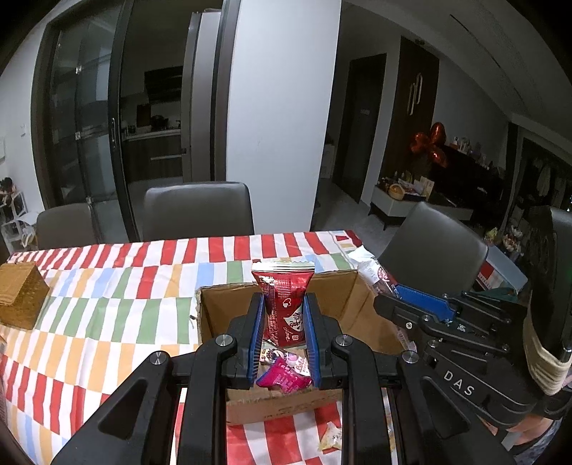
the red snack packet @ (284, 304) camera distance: 11.8 centimetres
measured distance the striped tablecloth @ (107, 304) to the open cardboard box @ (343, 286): 48.4 centimetres
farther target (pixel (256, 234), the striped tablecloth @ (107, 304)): pixel (256, 234)
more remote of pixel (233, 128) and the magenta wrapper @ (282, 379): pixel (233, 128)
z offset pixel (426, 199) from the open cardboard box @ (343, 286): 189.7 centimetres
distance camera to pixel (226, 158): 119.3 centimetres
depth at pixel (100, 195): 118.4 centimetres
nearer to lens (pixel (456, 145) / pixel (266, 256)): pixel (266, 256)
